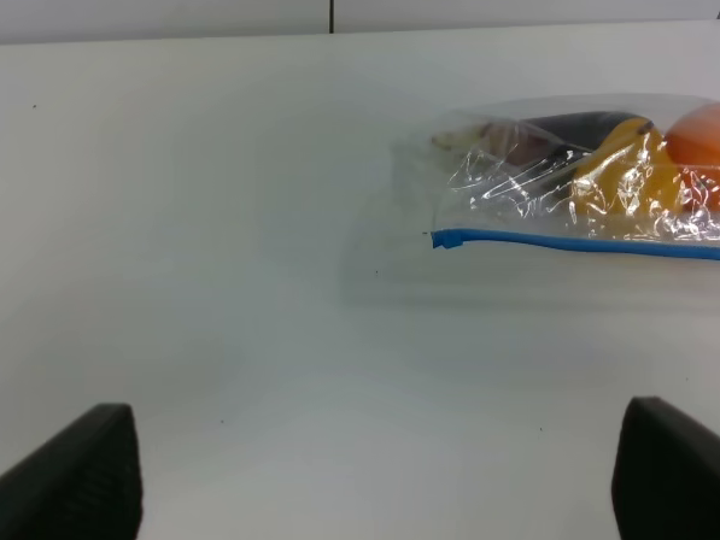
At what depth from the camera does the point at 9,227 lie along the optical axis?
509 millimetres

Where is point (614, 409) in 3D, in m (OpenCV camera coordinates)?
(0.136, 0.075, 0.398)

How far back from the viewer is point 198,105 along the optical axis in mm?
612

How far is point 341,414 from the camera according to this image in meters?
0.398

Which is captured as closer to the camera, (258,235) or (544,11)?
(258,235)

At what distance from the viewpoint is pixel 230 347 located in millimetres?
431

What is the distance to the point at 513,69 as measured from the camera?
0.646m

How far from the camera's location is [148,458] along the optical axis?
0.381 metres

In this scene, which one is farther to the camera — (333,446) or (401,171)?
(401,171)

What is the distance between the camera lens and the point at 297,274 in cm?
47.2

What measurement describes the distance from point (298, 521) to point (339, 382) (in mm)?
83

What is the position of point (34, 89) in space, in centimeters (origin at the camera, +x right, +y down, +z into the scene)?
(-27.8, -15.4, 62.9)

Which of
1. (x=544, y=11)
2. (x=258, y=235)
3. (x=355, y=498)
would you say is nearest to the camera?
(x=355, y=498)

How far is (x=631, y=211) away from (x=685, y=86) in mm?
201

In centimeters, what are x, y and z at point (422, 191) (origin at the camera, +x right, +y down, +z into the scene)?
(4.5, -5.7, 53.0)

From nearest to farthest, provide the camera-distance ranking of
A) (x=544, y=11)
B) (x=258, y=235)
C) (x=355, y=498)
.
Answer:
1. (x=355, y=498)
2. (x=258, y=235)
3. (x=544, y=11)

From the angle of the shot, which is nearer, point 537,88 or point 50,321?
point 50,321

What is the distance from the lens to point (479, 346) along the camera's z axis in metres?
0.429

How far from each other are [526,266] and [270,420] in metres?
0.193

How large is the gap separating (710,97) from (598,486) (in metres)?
0.389

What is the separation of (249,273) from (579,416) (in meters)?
0.218

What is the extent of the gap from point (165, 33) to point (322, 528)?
503 millimetres

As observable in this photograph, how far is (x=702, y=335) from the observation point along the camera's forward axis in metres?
0.434
